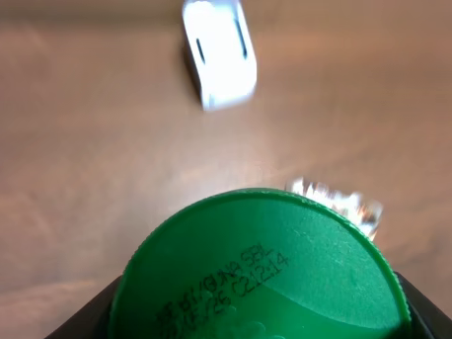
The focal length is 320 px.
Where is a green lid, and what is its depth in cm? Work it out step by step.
Position in the image: (257, 277)
Opposite edges: (124, 272), (392, 272)
Span in the image = 392 − 124 = 268 px
True span ≈ 5.8 cm
Depth = focal length × true span / span in the image = 320 × 5.8 / 268 = 6.9 cm
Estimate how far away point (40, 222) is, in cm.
41.3
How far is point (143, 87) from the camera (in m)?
0.488
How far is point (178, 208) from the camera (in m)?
0.458
